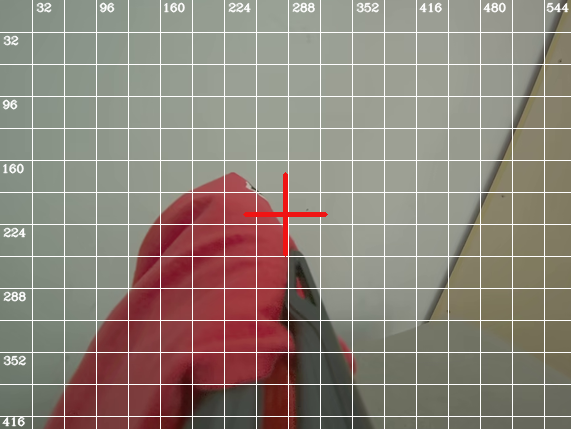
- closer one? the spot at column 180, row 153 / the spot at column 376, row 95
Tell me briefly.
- That's the spot at column 180, row 153.
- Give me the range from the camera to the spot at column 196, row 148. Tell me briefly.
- About 43.0 cm from the camera.
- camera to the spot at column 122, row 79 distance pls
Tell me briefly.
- It's roughly 36.0 cm from the lens.
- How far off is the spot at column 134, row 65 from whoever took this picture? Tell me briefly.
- Roughly 36.2 cm from the viewpoint.
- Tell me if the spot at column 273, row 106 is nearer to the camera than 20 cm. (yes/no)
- No
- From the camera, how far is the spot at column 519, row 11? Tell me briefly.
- Maybe 72.2 cm.
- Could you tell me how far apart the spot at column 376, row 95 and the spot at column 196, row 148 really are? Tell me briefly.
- They're about 34.6 cm apart.
